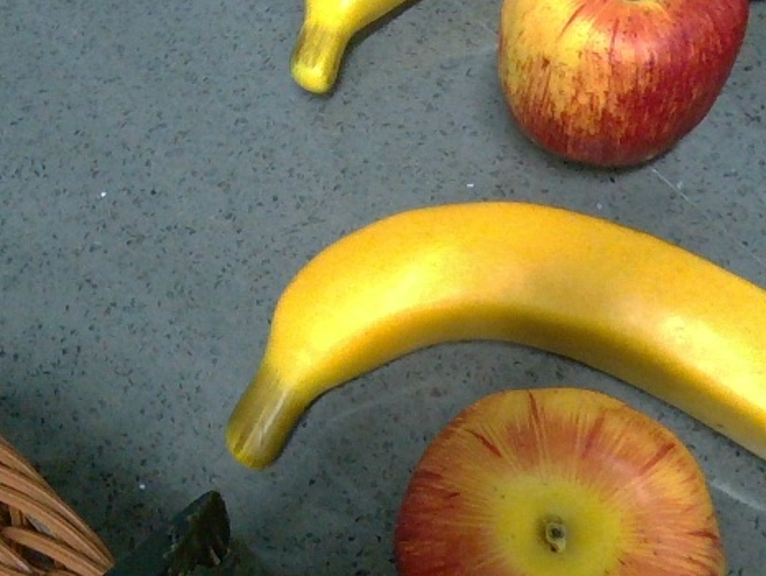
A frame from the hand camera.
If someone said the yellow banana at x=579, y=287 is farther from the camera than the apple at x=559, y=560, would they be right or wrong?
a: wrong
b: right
b
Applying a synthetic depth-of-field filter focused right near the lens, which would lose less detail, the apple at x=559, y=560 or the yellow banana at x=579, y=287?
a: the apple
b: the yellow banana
a
